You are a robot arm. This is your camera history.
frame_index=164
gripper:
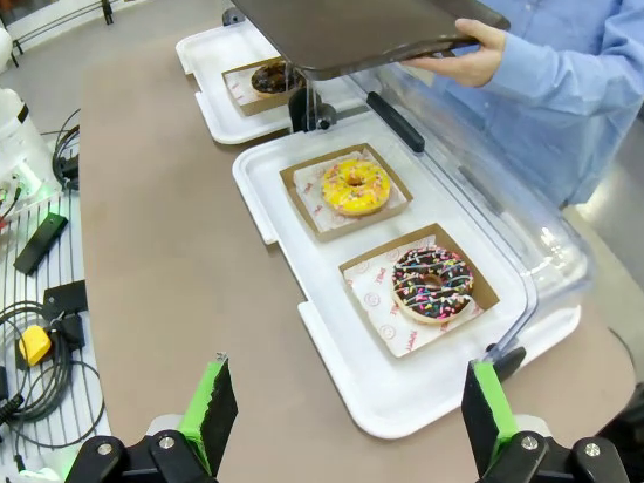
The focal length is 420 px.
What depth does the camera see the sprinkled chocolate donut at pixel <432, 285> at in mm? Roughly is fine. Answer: 454
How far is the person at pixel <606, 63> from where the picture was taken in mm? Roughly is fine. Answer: 387
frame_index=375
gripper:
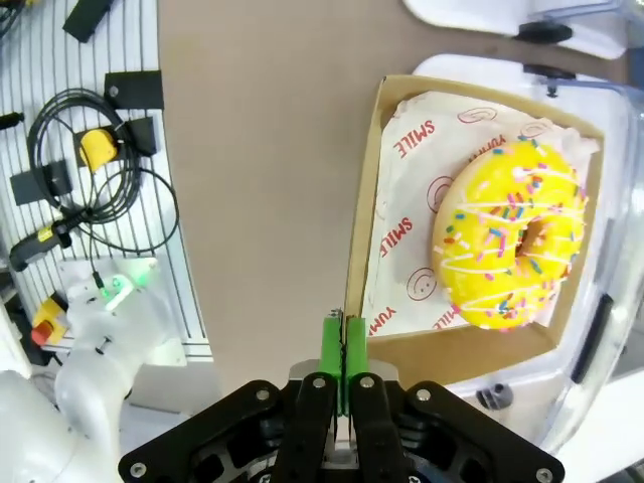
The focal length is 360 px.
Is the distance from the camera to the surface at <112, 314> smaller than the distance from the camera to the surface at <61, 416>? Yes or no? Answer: No
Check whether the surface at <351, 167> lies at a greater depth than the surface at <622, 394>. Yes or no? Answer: No
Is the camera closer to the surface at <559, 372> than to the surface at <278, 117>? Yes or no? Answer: No
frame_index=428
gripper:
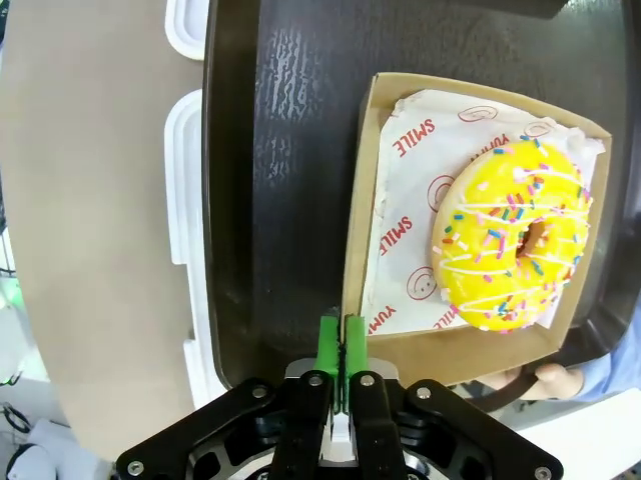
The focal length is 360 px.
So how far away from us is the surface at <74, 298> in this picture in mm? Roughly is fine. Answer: 388
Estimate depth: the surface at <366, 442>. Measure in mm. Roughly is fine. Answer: 76
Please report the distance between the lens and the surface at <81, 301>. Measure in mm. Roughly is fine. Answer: 390
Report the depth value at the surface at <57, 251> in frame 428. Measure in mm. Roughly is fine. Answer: 367
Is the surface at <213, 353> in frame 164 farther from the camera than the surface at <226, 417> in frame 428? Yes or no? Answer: Yes
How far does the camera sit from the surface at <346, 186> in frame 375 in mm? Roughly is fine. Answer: 387
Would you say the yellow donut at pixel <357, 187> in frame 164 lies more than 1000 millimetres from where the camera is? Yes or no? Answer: No
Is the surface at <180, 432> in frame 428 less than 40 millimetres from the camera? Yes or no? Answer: No
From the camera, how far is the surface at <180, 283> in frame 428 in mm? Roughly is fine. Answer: 397
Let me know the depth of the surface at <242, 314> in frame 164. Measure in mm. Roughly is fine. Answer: 490
